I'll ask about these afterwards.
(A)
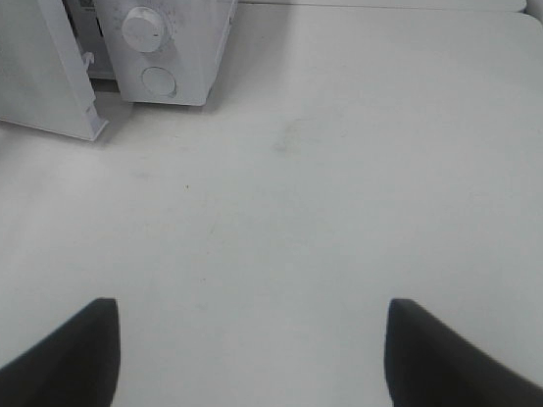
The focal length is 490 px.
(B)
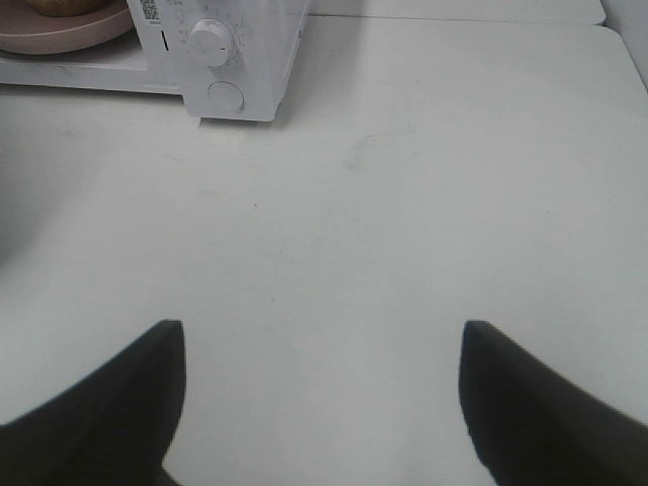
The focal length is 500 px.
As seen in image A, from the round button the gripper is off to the right.
